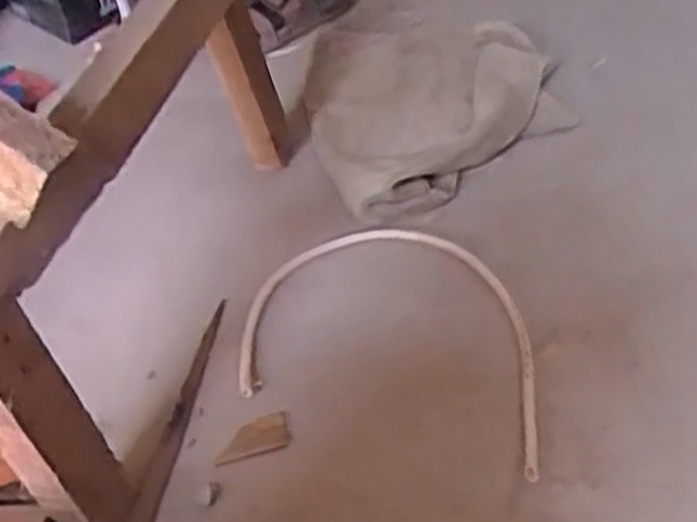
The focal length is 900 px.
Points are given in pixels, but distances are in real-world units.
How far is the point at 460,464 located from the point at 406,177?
0.354 metres

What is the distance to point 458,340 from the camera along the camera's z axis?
0.890m

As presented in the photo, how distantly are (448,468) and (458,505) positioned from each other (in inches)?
1.40

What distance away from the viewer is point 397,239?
993mm

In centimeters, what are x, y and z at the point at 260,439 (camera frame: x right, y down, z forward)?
(-8.2, 16.7, 84.0)

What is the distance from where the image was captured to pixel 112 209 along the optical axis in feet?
3.329

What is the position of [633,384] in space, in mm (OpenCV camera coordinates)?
(276, 119, 870)

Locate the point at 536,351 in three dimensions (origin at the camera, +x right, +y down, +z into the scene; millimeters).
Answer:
(188, 91, 901)

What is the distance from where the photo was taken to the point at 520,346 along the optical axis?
2.918 ft

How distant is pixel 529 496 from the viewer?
78.6 cm

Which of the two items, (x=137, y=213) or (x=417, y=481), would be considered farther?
(x=137, y=213)

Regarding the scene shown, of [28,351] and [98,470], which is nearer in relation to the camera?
[28,351]

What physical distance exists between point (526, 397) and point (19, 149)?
20.69 inches

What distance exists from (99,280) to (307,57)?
1.718ft

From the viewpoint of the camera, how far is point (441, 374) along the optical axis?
2.820 ft

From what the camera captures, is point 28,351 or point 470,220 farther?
point 470,220

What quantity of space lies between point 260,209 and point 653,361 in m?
0.508

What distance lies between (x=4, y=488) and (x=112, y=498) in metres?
0.091

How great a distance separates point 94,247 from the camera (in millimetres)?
985

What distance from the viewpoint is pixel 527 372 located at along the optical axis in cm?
87.6

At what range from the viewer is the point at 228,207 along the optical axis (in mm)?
1177

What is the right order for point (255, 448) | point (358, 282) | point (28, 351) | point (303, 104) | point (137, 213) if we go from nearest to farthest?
1. point (28, 351)
2. point (255, 448)
3. point (358, 282)
4. point (137, 213)
5. point (303, 104)

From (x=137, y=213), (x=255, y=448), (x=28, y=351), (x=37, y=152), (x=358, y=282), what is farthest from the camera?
(x=137, y=213)
